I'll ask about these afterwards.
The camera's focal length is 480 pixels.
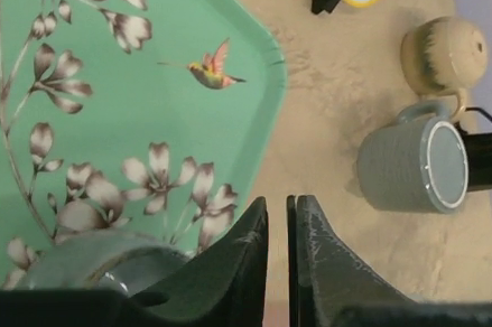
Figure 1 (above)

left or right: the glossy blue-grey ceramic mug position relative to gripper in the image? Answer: Right.
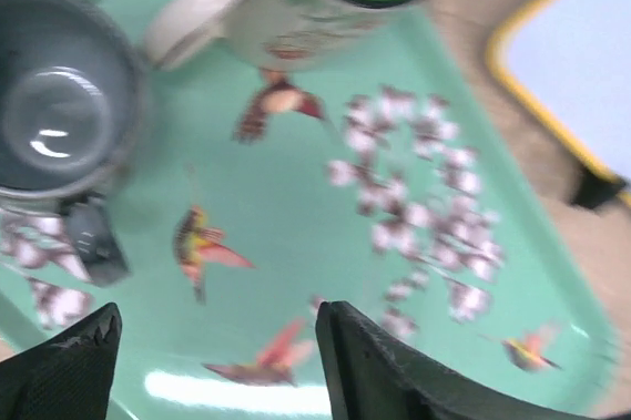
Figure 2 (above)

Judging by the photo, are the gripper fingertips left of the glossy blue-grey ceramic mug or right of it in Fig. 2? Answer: Right.
